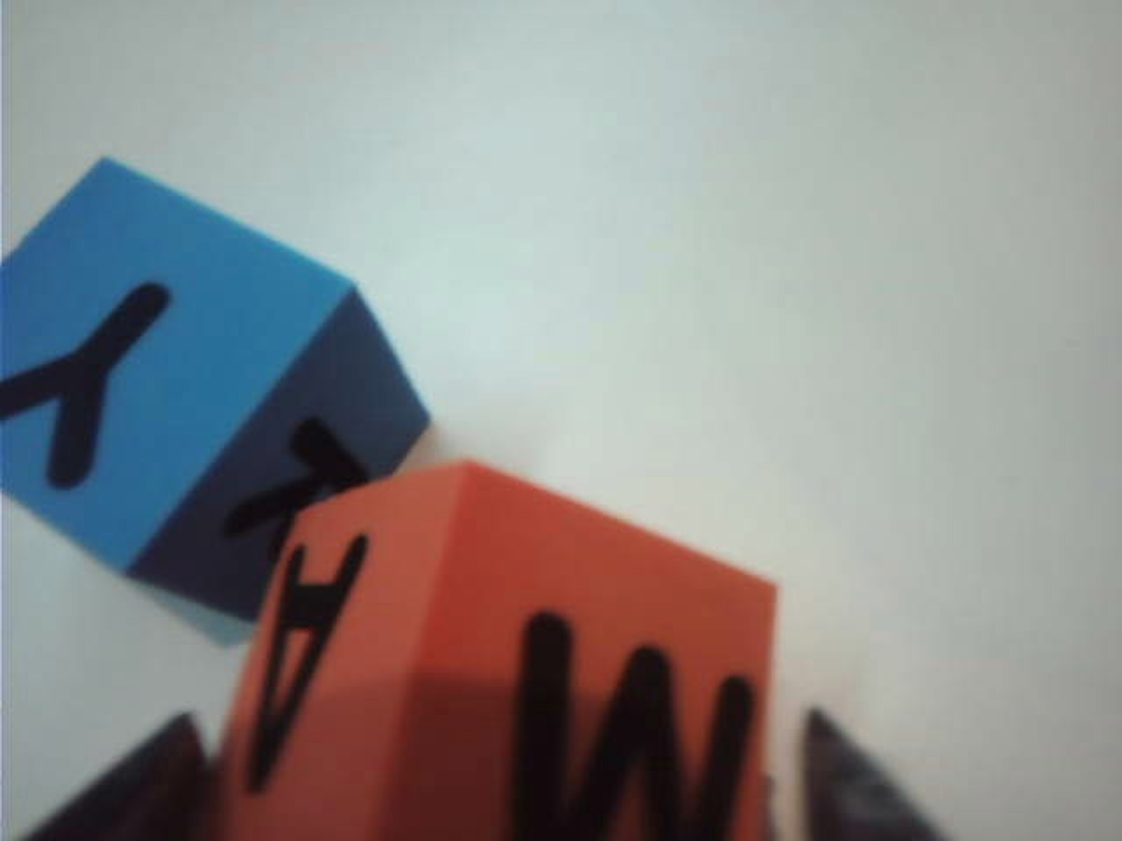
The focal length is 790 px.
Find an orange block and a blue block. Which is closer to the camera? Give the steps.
Orange block: pixel (488, 661), depth ≈ 7.4 cm
Blue block: pixel (200, 384), depth ≈ 10.8 cm
Compare the depths: 7.4 < 10.8
Closer: orange block
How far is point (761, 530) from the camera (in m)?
0.149
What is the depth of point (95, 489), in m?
0.103
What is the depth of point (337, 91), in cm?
19.7
